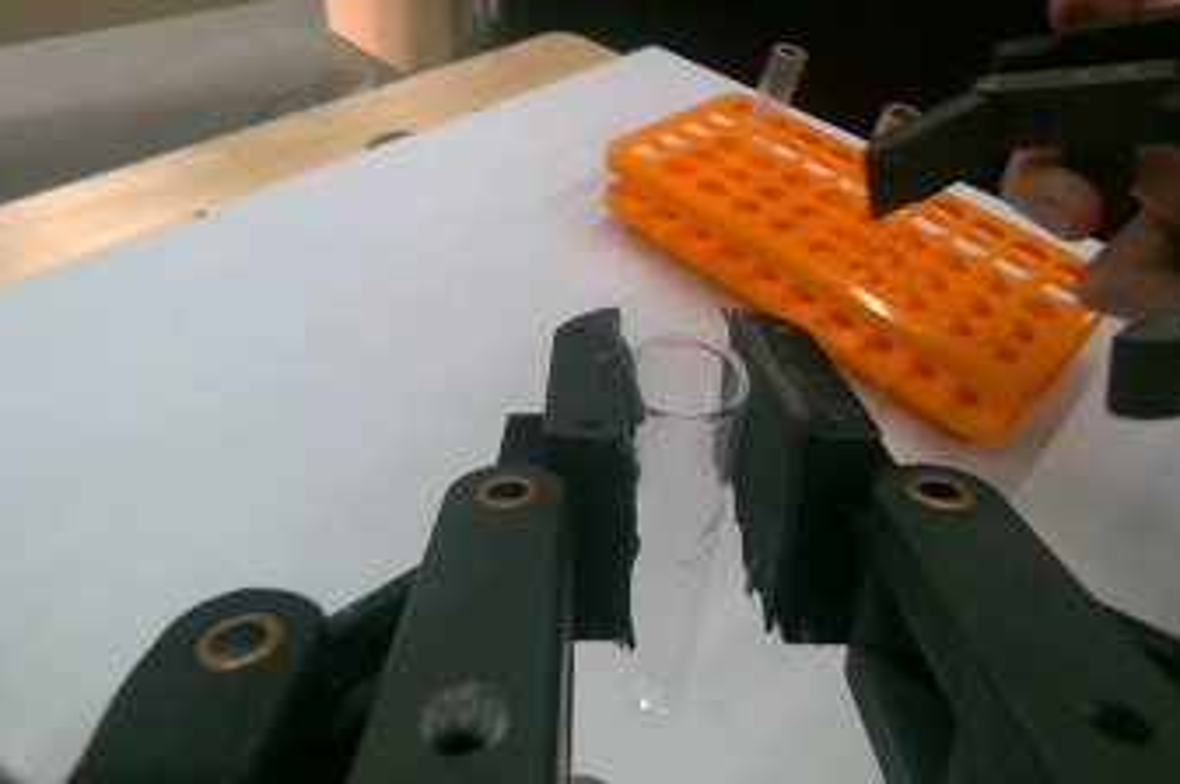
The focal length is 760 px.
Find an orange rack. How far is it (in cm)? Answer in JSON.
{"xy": [926, 288], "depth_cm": 34.2}
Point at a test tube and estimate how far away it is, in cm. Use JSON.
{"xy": [688, 369], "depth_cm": 10.2}
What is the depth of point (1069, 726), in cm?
4.7
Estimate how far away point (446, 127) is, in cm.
49.7
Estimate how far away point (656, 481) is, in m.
0.095
